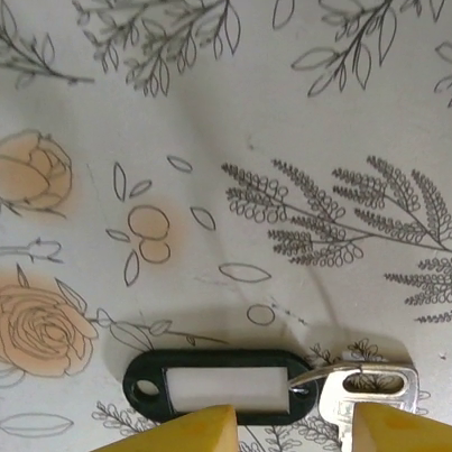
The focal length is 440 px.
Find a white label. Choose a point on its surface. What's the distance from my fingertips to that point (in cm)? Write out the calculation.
Where the fingertips would meet: at (295, 425), depth ≈ 9.3 cm
White label: at (222, 385), depth ≈ 10.8 cm
Forward = object depth − fingertip depth = 10.8 − 9.3 = 1.5 cm
Right of the fingertips ≈ -1.8 cm
Down from the fingertips ≈ -0.4 cm
Distance = √(forward² + right² + down²) = √(1.5² + (-1.8)² + (-0.4)²) = 2.4 cm
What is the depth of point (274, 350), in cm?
10.5
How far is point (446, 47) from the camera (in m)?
0.08
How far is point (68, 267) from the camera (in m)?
0.10
